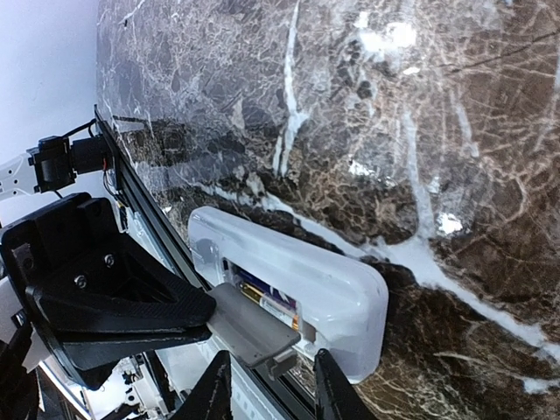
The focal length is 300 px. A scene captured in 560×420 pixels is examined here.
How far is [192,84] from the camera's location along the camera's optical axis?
0.172m

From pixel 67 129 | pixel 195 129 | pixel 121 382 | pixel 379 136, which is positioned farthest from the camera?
pixel 121 382

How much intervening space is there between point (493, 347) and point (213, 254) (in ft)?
0.436

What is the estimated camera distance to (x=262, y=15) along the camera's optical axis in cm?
11.0

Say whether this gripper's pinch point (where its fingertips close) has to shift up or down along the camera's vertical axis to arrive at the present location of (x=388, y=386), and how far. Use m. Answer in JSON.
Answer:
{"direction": "down", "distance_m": 0.020}

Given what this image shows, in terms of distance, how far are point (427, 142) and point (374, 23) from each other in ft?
0.129

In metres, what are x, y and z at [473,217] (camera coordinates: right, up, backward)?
(0.053, -0.002, -0.067)

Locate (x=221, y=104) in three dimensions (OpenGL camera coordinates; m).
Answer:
(-0.027, 0.056, -0.151)

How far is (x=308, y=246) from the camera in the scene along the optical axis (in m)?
0.112

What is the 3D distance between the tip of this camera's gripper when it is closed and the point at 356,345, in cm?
2.9

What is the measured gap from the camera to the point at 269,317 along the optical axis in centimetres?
10.9

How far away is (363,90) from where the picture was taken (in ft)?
0.279

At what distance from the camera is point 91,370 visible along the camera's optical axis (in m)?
0.126

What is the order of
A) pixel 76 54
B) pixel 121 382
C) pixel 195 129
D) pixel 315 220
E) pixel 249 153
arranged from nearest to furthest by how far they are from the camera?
pixel 315 220 < pixel 249 153 < pixel 195 129 < pixel 76 54 < pixel 121 382

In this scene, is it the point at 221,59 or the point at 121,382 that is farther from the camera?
the point at 121,382

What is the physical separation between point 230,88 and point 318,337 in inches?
4.73

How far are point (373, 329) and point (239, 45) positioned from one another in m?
0.132

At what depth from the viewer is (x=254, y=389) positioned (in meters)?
0.205

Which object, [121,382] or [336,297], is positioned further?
[121,382]

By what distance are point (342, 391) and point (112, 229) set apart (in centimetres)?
14.2

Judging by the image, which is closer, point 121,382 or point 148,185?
point 148,185

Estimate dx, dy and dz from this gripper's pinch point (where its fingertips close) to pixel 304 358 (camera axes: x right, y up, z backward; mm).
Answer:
(17, -26, -50)

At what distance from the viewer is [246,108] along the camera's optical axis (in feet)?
0.440

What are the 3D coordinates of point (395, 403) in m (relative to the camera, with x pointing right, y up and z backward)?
(0.052, -0.081, -0.100)

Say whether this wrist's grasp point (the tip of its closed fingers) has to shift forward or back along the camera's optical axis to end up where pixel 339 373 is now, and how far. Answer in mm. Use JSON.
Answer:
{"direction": "back", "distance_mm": 19}

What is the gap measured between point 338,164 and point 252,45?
6.9 cm

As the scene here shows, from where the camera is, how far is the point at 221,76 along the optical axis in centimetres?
14.5
